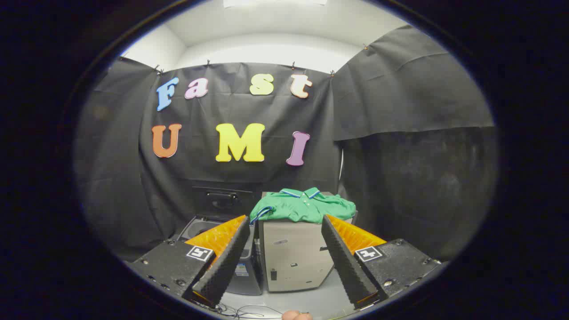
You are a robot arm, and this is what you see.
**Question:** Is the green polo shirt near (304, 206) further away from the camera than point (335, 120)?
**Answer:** no

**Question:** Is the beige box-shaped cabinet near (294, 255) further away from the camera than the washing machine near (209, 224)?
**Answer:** no

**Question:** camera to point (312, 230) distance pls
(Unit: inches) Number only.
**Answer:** 19.9

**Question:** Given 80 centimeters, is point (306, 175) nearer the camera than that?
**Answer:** no

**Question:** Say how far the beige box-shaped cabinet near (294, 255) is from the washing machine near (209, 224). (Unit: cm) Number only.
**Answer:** 51.7

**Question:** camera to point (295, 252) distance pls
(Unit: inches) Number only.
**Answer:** 19.8

